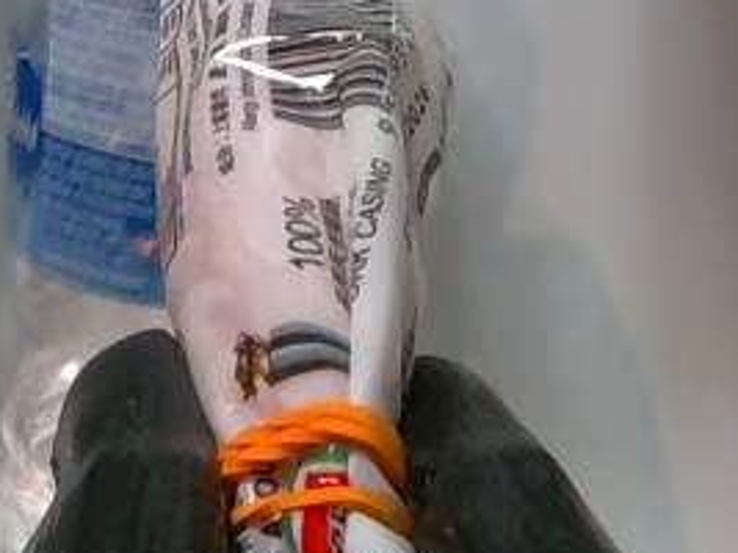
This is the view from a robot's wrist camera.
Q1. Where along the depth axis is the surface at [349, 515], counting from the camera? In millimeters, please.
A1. 69 mm

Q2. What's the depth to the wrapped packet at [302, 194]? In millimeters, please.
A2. 85 mm

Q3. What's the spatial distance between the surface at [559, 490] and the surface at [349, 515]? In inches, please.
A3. 0.5 in

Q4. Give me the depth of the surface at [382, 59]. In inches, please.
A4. 3.7 in

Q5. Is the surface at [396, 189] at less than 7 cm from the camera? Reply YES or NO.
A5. NO

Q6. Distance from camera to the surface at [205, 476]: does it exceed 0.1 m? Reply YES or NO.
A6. NO

